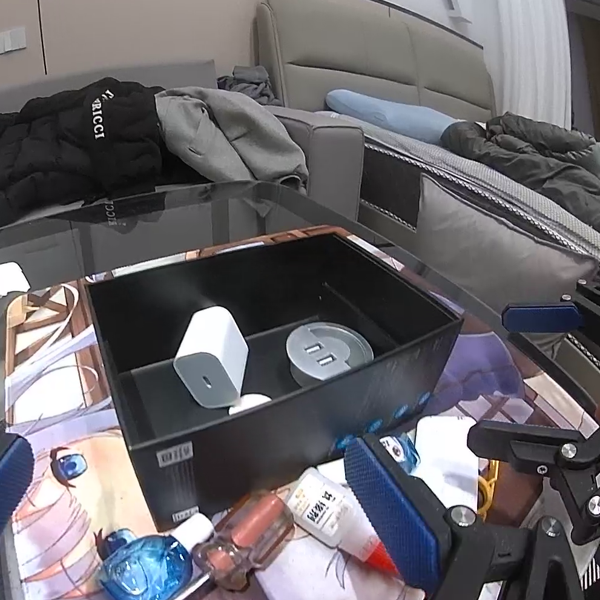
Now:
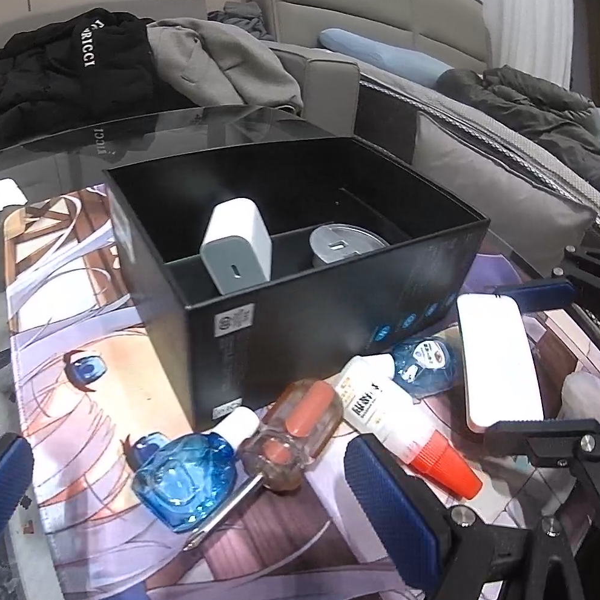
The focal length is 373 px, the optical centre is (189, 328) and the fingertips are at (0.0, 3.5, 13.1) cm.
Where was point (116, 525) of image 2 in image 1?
out of view
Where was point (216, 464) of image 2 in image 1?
[170, 563]
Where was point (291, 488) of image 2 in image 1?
[238, 587]
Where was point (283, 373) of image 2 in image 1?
[239, 483]
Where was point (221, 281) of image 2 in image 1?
[193, 389]
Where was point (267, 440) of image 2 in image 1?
[214, 548]
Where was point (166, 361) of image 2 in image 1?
[134, 468]
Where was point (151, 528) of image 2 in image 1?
out of view
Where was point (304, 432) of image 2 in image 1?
[248, 543]
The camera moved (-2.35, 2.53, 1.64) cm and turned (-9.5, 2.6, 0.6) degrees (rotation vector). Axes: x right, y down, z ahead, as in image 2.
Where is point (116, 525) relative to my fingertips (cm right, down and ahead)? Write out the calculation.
Same point in image 1: out of view, so can't triangulate
Depth by eye ≈ 12.8 cm
Right of the camera ≈ -2.8 cm
Down from the camera ≈ 7.6 cm
From the fingertips = (right, down, depth) - fingertips = (-2.8, 7.6, 12.8) - (0.0, 3.5, 13.1) = (-2.8, 4.1, -0.3) cm
Would closing now pinch that exact spot? no
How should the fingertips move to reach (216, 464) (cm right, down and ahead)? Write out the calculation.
Same point in image 1: (170, 563)
Lens distortion: noticeable, but triangulation still works here
With the camera's turn undone = (170, 563) rotated by (9.5, -2.6, -0.6) degrees = (157, 485)
Parallax in x = 157 - 216 = -59 px
Pixels from centre = 157 - 189 = -32 px
Depth = (focal length * move right - pixels from centre * move ahead) / parallax = (373 * (-2.35) - (-32) * 1.64) / (-59) = (-876.55 - (-52.48)) / (-59) = -824.07 / (-59) = 14.0 cm
Right of the camera ≈ 1.1 cm
Down from the camera ≈ 5.4 cm
From the fingertips = (right, down, depth) - fingertips = (1.1, 5.4, 14.0) - (0.0, 3.5, 13.1) = (1.1, 1.9, 0.9) cm
Would closing now pinch that exact spot? no
